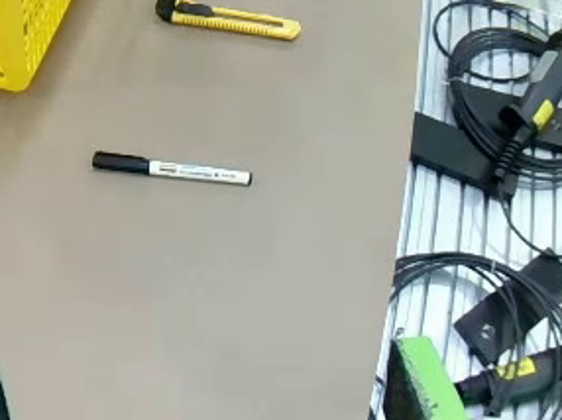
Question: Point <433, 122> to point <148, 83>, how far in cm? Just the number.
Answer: 36.9

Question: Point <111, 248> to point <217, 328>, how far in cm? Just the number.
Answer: 11.0

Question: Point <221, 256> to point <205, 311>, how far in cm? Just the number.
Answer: 4.9

